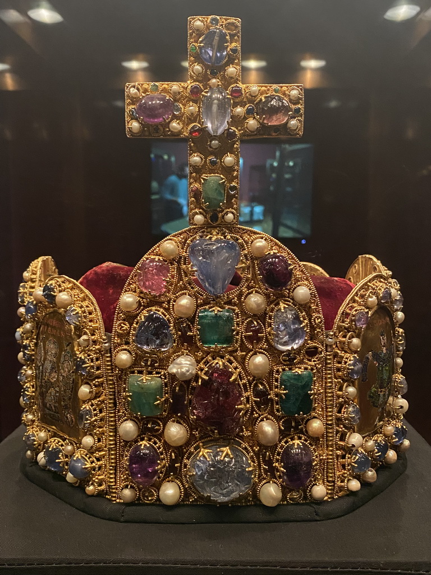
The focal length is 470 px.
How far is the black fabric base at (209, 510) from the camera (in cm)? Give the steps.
Edge pixels: (26, 478), (403, 473)
Actual size: about 18.7 cm
Size in pixels = sqrt((403 - 26)^2 + (478 - 473)^2) = 377 px
Depth = focal length * actual size / size in pixels = 470 * 18.7 / 377 = 23.3 cm
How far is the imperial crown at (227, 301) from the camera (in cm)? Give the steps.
Edge pixels: (215, 15), (215, 504)
Actual size: about 24.3 cm
Size in pixels = 504 - 15 = 489 px
Depth = focal length * actual size / size in pixels = 470 * 24.3 / 489 = 23.4 cm
